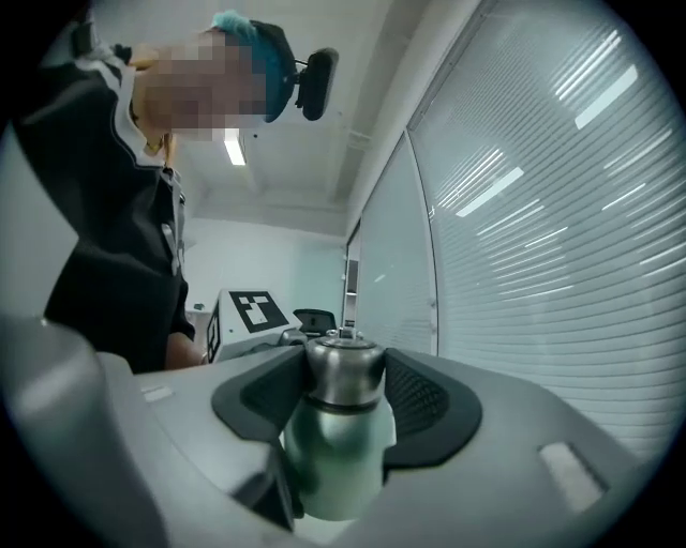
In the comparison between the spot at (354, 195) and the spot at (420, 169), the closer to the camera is the spot at (420, 169).
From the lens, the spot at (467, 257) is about 45.7 centimeters away.
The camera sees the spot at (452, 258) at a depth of 52.1 centimeters.
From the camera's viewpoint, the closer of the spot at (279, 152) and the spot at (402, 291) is the spot at (402, 291).
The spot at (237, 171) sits 232.0 centimeters from the camera.
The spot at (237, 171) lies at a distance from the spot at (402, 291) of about 326.5 centimeters.
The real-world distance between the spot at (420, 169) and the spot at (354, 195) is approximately 190.0 centimeters.
